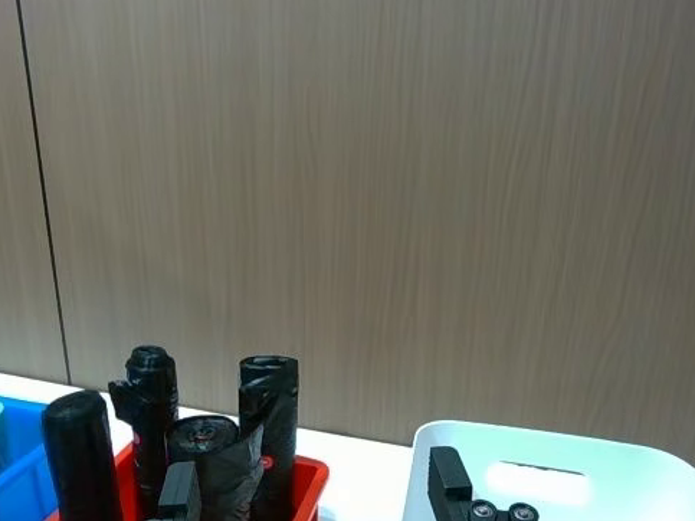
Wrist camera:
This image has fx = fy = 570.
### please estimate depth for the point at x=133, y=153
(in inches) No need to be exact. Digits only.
24

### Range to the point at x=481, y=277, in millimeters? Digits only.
562

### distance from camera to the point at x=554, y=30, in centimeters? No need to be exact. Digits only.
50

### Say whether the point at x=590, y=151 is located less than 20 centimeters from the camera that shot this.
no

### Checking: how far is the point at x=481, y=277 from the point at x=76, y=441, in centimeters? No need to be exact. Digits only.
39

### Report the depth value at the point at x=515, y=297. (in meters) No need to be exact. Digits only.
0.56

